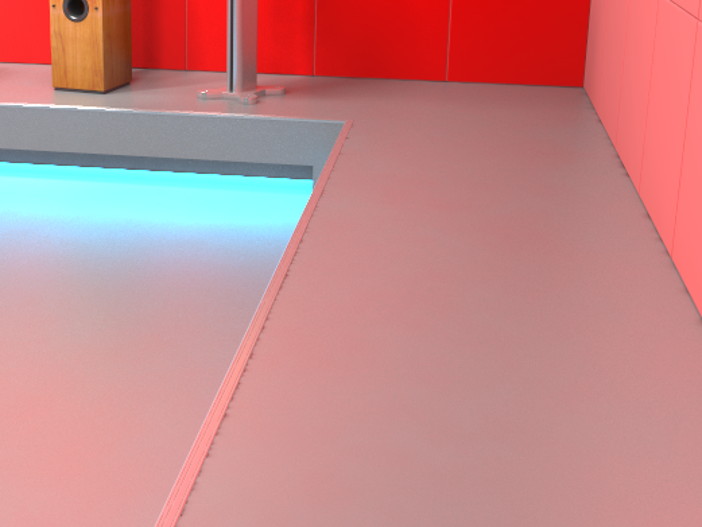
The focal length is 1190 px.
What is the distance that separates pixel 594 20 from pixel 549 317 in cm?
223

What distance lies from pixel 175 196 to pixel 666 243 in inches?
67.1

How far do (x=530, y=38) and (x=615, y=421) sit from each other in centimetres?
280

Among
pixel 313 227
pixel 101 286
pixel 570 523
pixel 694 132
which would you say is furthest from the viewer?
pixel 101 286

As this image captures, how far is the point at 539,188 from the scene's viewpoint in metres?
3.08

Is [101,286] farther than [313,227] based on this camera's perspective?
Yes

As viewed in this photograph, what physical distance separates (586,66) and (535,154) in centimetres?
108

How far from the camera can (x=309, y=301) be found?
2250mm

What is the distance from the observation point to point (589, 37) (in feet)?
14.2

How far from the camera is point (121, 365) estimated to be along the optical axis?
2540 millimetres

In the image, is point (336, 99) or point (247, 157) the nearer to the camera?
point (247, 157)

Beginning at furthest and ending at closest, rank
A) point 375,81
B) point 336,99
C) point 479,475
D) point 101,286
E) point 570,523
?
point 375,81, point 336,99, point 101,286, point 479,475, point 570,523

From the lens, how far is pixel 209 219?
357 centimetres

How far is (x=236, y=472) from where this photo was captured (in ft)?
5.33

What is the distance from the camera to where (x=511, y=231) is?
2.72 metres

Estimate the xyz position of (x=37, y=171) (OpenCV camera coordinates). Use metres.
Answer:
(-1.08, -0.31, 4.02)

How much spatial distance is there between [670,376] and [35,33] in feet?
10.8

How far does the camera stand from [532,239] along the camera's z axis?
2.67 m

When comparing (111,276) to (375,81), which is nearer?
(111,276)

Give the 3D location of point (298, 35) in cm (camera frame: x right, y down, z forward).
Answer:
(-20, -86, 449)

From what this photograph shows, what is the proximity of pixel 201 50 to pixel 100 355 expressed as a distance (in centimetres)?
220

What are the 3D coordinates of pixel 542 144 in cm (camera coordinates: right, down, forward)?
(56, -35, 355)

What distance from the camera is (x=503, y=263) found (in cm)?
250
